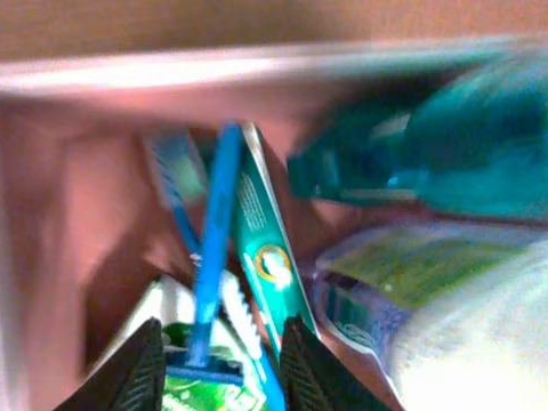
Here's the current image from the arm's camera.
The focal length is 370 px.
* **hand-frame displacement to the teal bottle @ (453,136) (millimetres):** right: 55, up: 49 and forward: 15
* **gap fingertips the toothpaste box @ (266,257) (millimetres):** 75
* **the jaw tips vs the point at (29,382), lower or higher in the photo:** higher
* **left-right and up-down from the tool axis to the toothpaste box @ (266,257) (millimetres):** right: 19 and down: 22
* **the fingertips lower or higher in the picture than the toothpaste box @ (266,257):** lower
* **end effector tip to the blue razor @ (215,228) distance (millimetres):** 70
